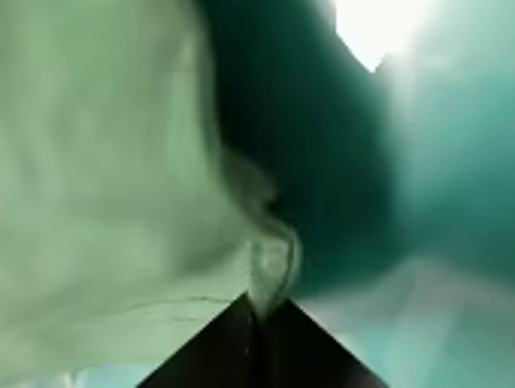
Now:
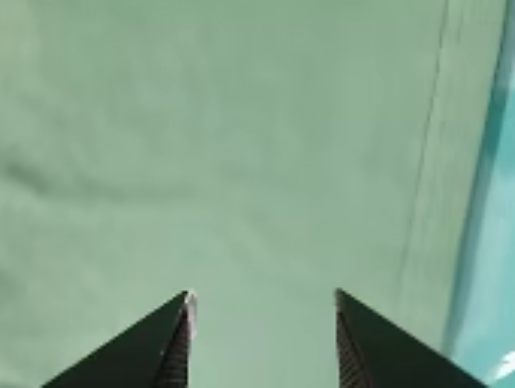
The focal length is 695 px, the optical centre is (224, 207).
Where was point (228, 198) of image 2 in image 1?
out of view
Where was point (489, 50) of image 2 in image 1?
out of view
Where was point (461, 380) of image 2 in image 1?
on the gripper
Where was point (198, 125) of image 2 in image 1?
out of view
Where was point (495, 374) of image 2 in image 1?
out of view
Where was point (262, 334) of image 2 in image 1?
out of view
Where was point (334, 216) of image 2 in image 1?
out of view
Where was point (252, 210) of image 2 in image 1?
out of view
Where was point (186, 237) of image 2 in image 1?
out of view
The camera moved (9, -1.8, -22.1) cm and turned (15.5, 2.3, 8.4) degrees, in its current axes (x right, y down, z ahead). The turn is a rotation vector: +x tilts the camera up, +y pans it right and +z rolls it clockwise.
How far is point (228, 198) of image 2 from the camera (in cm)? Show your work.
Same point in image 1: out of view, so can't triangulate
Depth by eye ≈ 32.3 cm
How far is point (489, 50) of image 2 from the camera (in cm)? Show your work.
Same point in image 1: out of view, so can't triangulate
Depth by eye ≈ 25.9 cm
